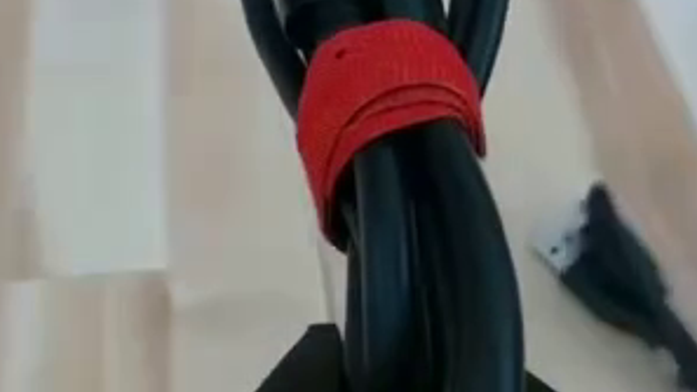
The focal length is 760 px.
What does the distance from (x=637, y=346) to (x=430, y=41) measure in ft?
0.495

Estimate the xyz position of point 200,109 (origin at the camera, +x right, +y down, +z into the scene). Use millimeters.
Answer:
(-47, -27, 237)

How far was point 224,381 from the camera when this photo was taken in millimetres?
193

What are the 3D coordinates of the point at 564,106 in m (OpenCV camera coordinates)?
(0.070, -0.029, 0.255)

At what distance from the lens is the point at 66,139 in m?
0.226

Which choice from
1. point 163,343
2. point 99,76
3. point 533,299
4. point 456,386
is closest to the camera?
point 456,386

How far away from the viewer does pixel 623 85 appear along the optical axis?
0.862 ft

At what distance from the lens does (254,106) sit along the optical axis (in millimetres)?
240

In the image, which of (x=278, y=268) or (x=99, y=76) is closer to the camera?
(x=278, y=268)

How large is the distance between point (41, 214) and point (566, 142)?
0.162 metres

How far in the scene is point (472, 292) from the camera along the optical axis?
0.076 m

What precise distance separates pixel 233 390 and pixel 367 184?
0.123 metres

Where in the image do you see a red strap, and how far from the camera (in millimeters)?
(386, 102), 88 millimeters

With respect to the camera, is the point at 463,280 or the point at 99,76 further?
the point at 99,76

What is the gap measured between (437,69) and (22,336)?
15.0 centimetres

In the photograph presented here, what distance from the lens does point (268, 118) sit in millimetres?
239

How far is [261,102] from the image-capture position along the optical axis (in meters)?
0.241

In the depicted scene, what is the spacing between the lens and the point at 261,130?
23.6 centimetres
